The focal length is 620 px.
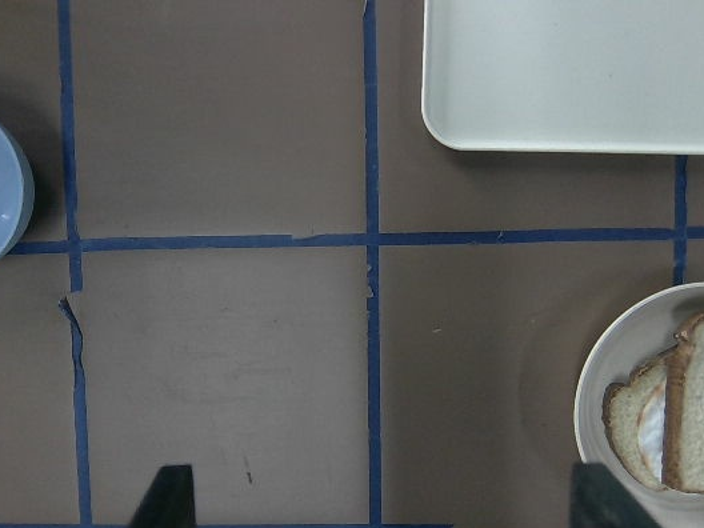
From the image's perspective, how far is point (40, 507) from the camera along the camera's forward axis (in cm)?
51.0

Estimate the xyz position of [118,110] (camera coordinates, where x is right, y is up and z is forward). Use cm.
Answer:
(-18.6, 12.2, 48.2)

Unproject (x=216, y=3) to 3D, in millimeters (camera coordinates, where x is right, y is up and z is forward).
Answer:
(-106, 204, 475)

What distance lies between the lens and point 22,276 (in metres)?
0.494

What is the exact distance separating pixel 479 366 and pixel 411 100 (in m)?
0.217

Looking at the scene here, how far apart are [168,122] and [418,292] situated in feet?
0.788

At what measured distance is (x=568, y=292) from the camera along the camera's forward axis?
19.50 inches

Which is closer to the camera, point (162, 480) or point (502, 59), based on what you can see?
point (162, 480)

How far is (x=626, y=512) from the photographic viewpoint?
124mm

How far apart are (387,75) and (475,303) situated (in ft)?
0.632

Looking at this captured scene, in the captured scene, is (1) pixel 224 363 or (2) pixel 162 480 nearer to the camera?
(2) pixel 162 480

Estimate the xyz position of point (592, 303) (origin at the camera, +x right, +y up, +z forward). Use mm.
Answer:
(191, -31, 496)

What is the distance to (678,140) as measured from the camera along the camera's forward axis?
19.03 inches

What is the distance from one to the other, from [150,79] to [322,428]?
1.024 feet

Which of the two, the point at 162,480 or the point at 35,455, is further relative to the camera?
the point at 35,455

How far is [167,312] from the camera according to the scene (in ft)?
1.628

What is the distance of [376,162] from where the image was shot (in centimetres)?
48.6

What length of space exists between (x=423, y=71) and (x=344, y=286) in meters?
0.177

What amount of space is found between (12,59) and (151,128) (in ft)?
0.407

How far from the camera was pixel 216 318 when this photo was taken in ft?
1.629

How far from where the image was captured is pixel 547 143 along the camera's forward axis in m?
0.483
